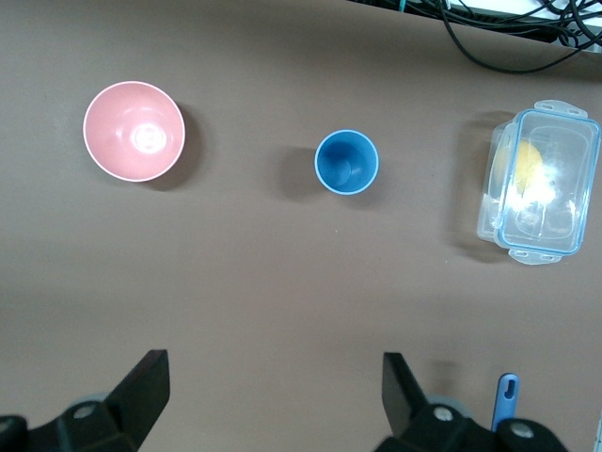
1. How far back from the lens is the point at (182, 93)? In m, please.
roughly 0.546 m
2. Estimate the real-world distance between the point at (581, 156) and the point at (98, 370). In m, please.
roughly 0.801 m
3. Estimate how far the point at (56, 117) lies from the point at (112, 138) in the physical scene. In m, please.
roughly 0.095 m
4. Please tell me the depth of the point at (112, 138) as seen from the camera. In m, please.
roughly 0.525 m
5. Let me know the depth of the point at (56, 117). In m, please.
roughly 0.535 m
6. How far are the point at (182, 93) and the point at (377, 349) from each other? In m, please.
roughly 0.506 m
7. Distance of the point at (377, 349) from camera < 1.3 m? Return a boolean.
true
